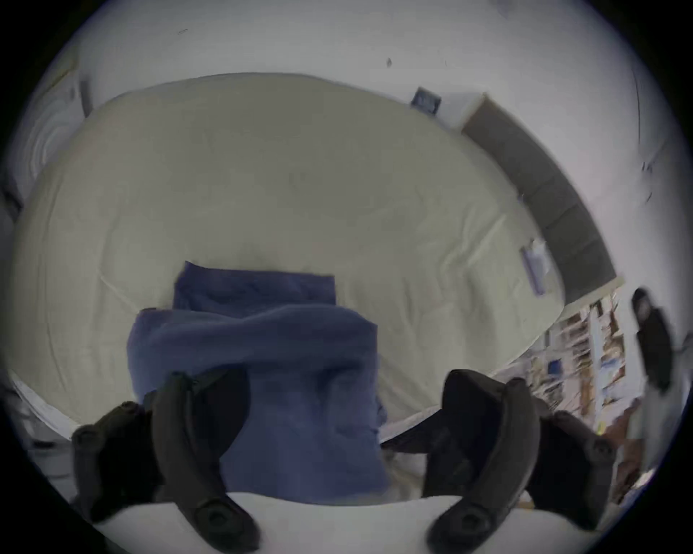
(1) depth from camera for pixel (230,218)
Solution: The camera is 213 mm from pixel (230,218).
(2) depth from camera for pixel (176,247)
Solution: The camera is 174 mm from pixel (176,247).
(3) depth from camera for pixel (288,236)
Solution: The camera is 233 mm from pixel (288,236).
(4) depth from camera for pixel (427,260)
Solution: The camera is 315 mm from pixel (427,260).
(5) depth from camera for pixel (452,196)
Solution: The camera is 454 mm from pixel (452,196).
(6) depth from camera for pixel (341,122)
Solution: The camera is 424 mm from pixel (341,122).
